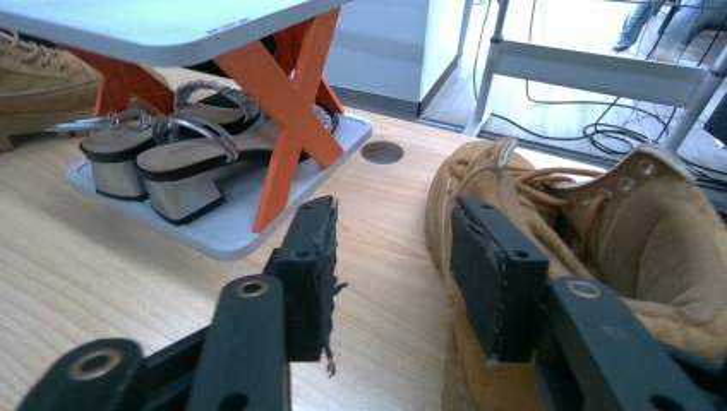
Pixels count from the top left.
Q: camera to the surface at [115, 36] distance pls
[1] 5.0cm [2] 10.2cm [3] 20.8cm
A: [3] 20.8cm
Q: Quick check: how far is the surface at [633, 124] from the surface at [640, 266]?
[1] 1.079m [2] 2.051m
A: [2] 2.051m
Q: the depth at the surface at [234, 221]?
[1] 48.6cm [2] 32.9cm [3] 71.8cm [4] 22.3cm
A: [2] 32.9cm
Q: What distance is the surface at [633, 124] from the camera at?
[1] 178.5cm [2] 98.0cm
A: [1] 178.5cm
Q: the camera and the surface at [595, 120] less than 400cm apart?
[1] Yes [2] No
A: [1] Yes
